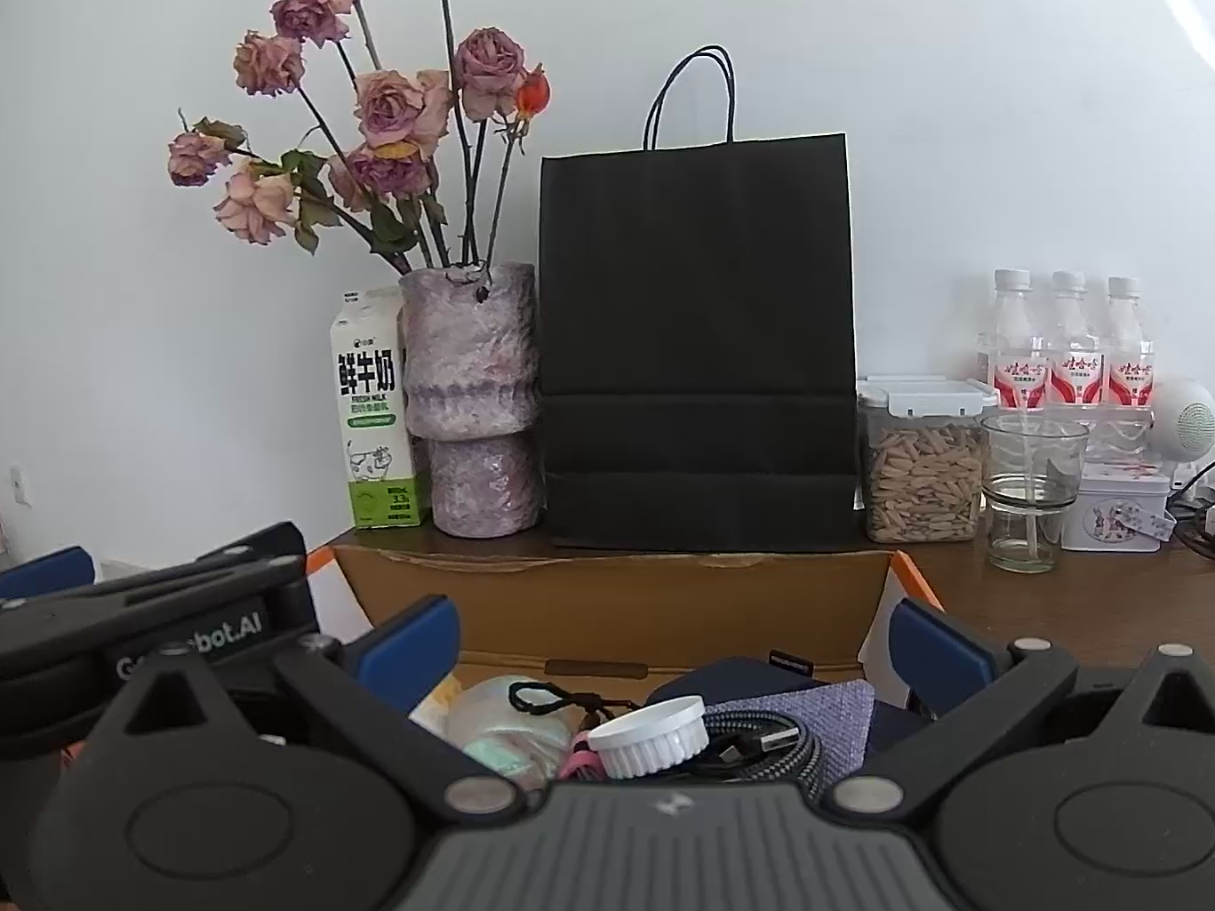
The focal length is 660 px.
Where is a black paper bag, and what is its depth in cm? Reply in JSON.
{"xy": [692, 274], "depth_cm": 50.2}
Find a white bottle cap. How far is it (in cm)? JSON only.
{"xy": [1009, 277], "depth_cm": 52.0}
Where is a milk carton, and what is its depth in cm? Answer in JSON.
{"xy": [387, 467], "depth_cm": 59.3}
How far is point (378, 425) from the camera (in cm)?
58.4
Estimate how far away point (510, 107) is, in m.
0.45
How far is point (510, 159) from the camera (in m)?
0.59
